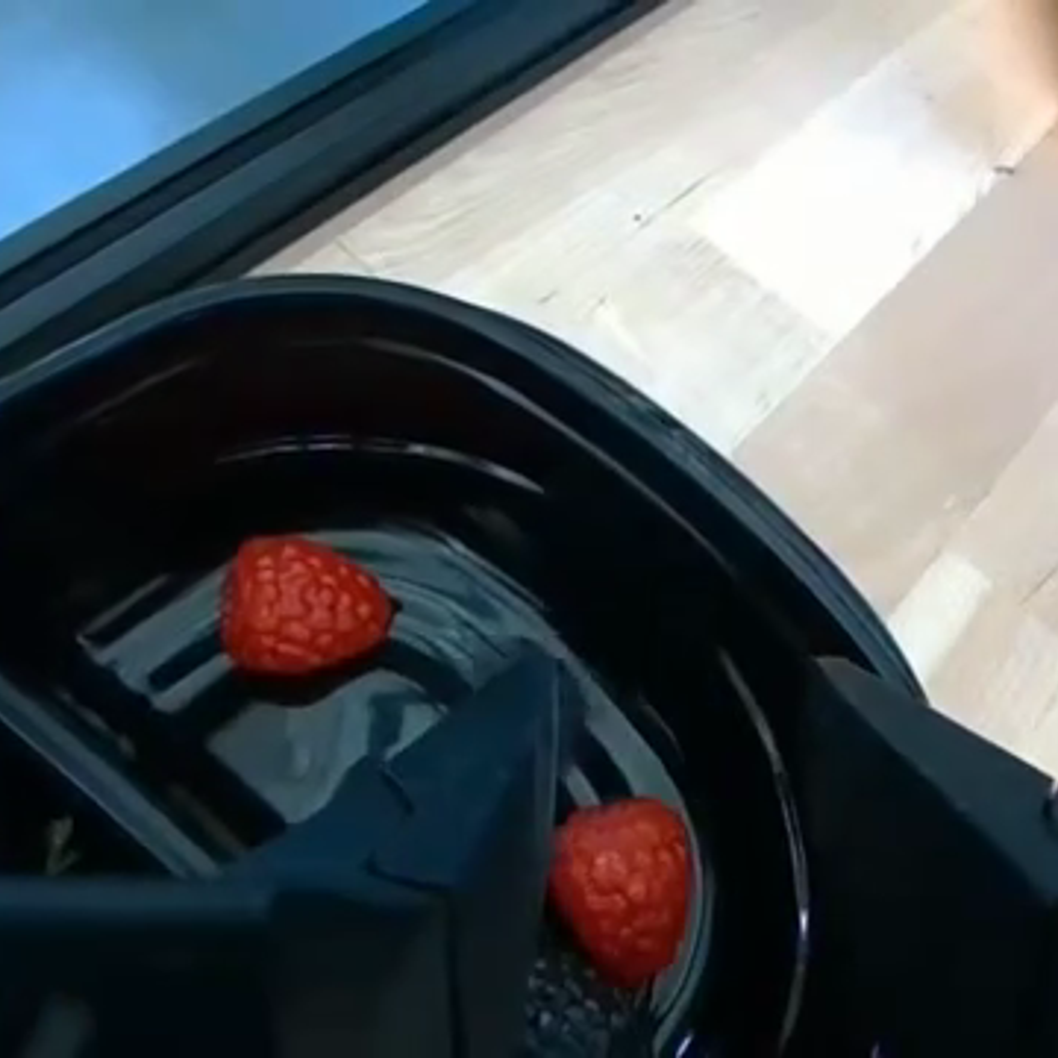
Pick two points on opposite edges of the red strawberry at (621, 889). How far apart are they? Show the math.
Actual size: about 2.6 cm
Opposite edges: (621, 803), (621, 983)
Size in the image = 983 - 803 = 180 px
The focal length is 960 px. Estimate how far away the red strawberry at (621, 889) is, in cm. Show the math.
Depth = focal length * actual size / size in the image = 960 * 2.6 / 180 = 13.9 cm
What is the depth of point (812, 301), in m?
0.23
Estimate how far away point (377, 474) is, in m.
0.16
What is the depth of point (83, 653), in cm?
14.5
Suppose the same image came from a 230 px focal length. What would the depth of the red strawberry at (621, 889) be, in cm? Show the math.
Depth = focal length * actual size / size in the image = 230 * 2.6 / 180 = 3.3 cm
